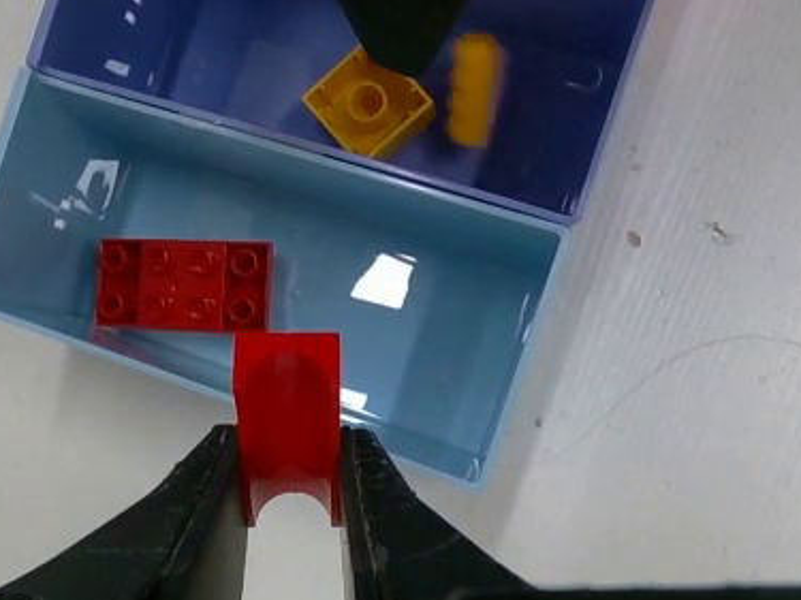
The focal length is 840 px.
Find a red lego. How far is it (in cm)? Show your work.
Pixel: (161, 287)
Endpoints: (99, 284), (268, 287)
Span in pixels = √((268 - 99)² + (287 - 284)²) = 169 px
True span ≈ 6.1 cm
Distance from the camera = focal length · true span / span in pixels = 840 · 6.1 / 169 = 30.3 cm
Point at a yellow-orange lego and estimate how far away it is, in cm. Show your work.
Pixel: (374, 107)
Endpoints: (337, 67), (405, 144)
Span in pixels = √((405 - 337)² + (144 - 67)²) = 103 px
True span ≈ 3.4 cm
Distance from the camera = focal length · true span / span in pixels = 840 · 3.4 / 103 = 27.7 cm
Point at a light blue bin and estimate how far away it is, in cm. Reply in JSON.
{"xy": [428, 278], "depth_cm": 29.2}
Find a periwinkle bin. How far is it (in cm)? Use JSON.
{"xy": [195, 5], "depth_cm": 31.1}
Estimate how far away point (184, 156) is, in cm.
28.9
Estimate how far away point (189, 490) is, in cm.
11.2
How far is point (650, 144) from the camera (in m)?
0.28
